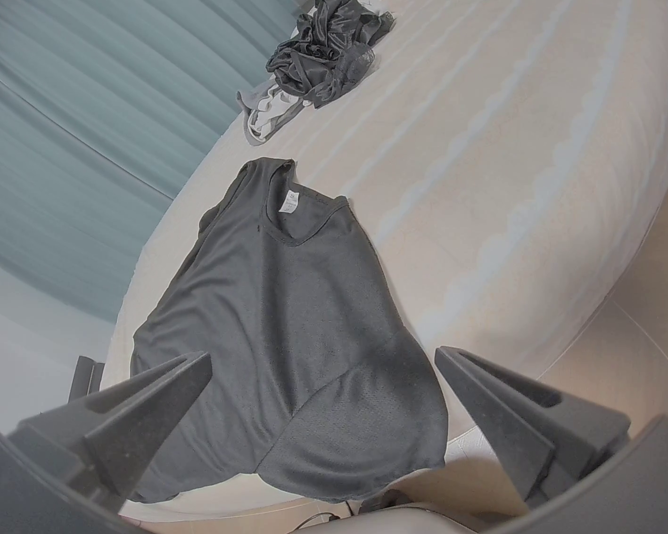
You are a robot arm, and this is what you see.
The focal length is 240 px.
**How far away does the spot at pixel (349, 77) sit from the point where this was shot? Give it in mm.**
317 mm

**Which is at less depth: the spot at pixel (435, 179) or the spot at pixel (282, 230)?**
The spot at pixel (435, 179)

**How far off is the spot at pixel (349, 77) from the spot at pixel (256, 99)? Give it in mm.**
249 mm

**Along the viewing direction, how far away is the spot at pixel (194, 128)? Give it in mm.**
1294 mm

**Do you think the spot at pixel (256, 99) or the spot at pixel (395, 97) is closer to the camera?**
The spot at pixel (395, 97)

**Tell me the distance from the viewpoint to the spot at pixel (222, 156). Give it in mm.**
779 mm

